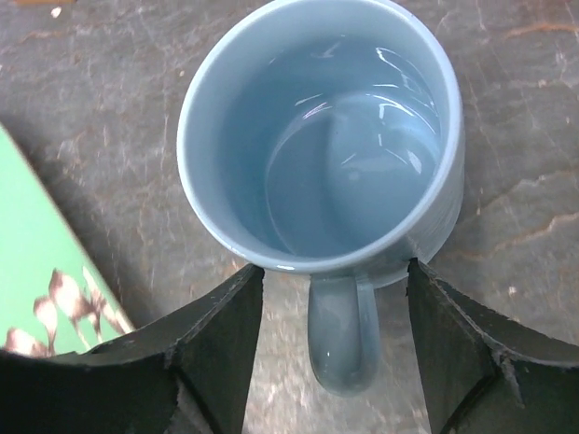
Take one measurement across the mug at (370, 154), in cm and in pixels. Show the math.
Actual span ≈ 8.1 cm
Edges: (236, 253), (458, 90)
Span in pixels = sqrt((458 - 236)^2 + (253 - 90)^2) = 275 px
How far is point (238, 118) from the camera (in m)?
0.156
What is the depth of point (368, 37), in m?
0.143
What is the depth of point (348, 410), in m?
0.190
